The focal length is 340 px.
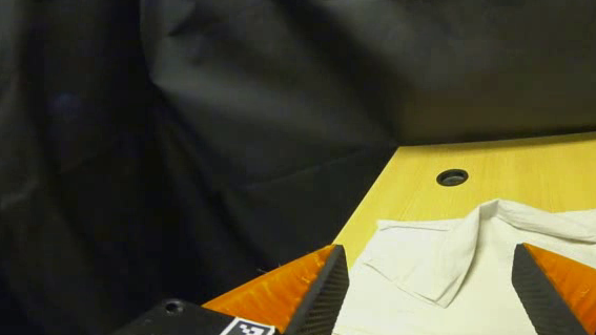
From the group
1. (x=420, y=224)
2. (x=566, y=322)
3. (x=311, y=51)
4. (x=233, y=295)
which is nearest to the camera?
(x=566, y=322)

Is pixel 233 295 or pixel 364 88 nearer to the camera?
pixel 233 295

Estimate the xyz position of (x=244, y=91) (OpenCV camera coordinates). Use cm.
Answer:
(-11.1, -15.9, 64.4)

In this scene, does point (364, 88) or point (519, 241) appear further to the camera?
point (364, 88)

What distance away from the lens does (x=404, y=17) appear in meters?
0.445

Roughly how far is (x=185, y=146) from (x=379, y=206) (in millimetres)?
452

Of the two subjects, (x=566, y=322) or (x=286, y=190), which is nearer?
(x=566, y=322)

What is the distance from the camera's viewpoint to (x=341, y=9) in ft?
1.572

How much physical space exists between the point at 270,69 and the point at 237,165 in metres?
0.253

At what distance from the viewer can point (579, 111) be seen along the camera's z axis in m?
0.407

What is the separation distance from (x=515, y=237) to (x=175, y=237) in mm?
650

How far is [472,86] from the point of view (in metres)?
0.476

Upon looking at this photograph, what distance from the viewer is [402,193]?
51.6cm

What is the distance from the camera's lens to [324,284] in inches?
4.82

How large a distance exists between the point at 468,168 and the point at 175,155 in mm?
592

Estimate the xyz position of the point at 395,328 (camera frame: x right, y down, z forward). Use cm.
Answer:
(7.9, 18.9, 30.0)

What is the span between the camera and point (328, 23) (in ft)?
1.653

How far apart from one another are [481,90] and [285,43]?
0.355 m

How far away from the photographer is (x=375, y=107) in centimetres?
58.4

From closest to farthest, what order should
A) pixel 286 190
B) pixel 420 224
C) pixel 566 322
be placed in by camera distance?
pixel 566 322, pixel 420 224, pixel 286 190

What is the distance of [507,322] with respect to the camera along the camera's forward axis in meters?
0.243

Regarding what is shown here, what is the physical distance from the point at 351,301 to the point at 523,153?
0.393 metres

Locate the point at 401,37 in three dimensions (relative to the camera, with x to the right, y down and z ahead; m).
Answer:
(0.153, -0.232, 0.470)
